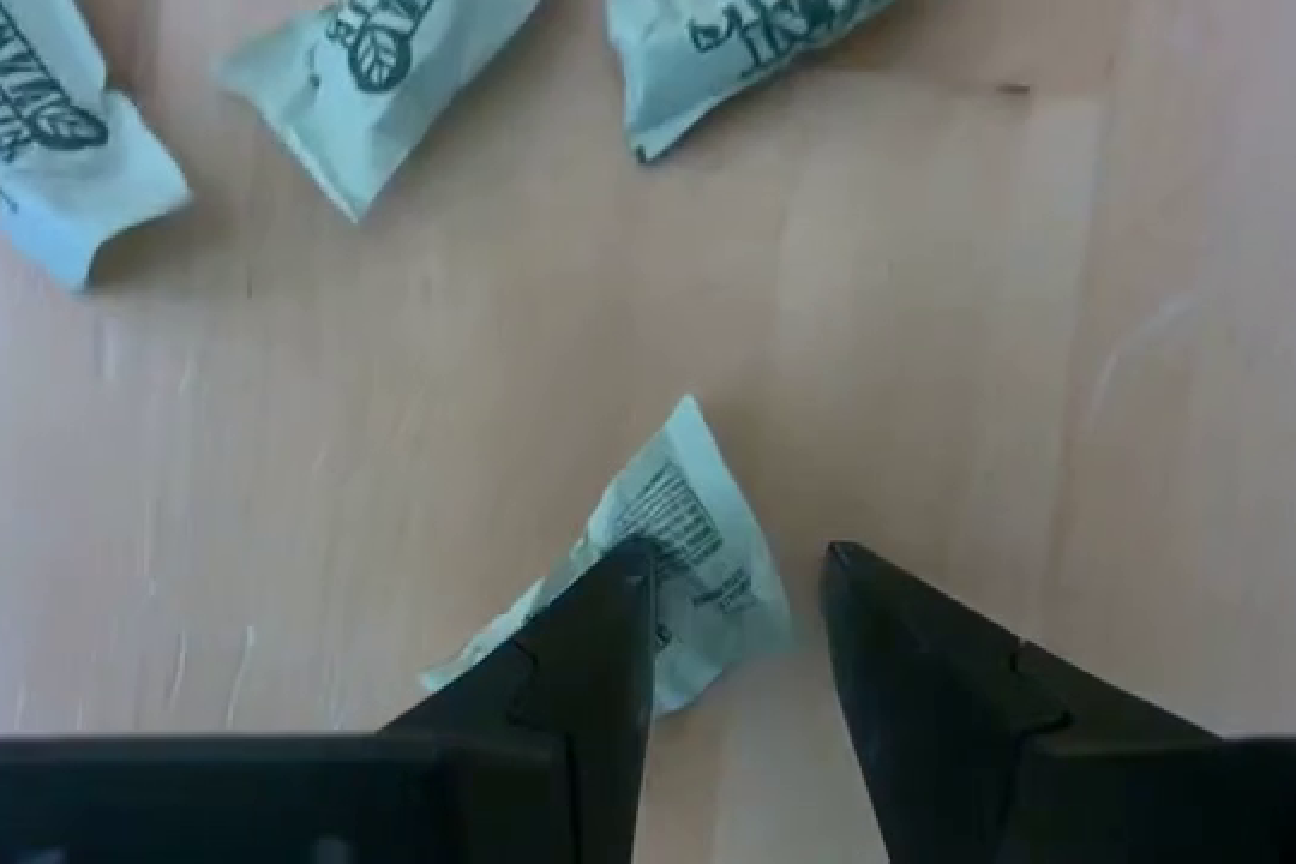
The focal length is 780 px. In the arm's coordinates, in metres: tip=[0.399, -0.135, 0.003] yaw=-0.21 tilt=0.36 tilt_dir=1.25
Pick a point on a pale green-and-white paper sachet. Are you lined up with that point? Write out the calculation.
Pale green-and-white paper sachet: at (6, 97)
Where the gripper would land: (743, 574)
Gap right in the image ≈ -0.095 m
Gap up in the image ≈ 0.063 m
Image right, in the arm's axes = (cos(yaw), sin(yaw)) = (cos(-0.21), sin(-0.21)) = (0.978, -0.208)
Image up, in the arm's axes = (-sin(yaw), cos(yaw)) = (0.208, 0.978)
Move = gap right · image right + gap up · image up = -0.095 · (0.978, -0.208) + 0.063 · (0.208, 0.978) = (-0.080, 0.081) m
Target = tip + move = (0.399, -0.135) + (-0.080, 0.081) = (0.319, -0.054) m
Length of the move = √((-0.080)² + 0.081²) = 0.114 m
Lined up (within 0.02 m)? 0.114 ≥ 0.02, so no
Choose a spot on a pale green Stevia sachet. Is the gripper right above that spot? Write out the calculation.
Pale green Stevia sachet: at (699, 46)
Where the gripper would land: (743, 574)
Gap right in the image ≈ -0.007 m
Gap up in the image ≈ 0.068 m
Image right, in the arm's axes = (cos(yaw), sin(yaw)) = (cos(-0.21), sin(-0.21)) = (0.978, -0.208)
Image up, in the arm's axes = (-sin(yaw), cos(yaw)) = (0.208, 0.978)
Move = gap right · image right + gap up · image up = -0.007 · (0.978, -0.208) + 0.068 · (0.208, 0.978) = (0.007, 0.068) m
Target = tip + move = (0.399, -0.135) + (0.007, 0.068) = (0.406, -0.067) m
Length of the move = √(0.007² + 0.068²) = 0.068 m
Lined up (within 0.02 m)? 0.068 ≥ 0.02, so no
